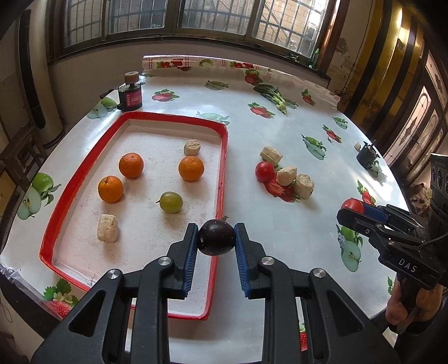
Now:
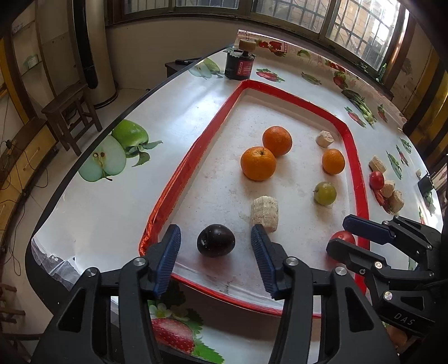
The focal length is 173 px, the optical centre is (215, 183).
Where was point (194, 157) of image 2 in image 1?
[68, 194]
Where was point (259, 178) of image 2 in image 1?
[109, 201]
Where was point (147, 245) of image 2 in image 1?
[43, 252]
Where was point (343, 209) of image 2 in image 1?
[204, 212]
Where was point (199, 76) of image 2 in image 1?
[96, 117]
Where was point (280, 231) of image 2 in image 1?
[125, 240]
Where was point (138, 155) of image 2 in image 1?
[47, 197]
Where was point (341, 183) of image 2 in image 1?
[206, 186]
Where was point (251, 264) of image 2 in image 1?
[104, 265]
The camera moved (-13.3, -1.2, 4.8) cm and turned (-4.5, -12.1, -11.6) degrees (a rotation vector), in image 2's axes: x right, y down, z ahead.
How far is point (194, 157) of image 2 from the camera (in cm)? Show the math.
Same point in image 1: (68, 194)
Lens distortion: too large to triangulate
Depth by eye ≈ 15.6 cm
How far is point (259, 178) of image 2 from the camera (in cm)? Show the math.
Same point in image 1: (109, 201)
Lens distortion: too large to triangulate
Depth by eye ≈ 16.6 cm
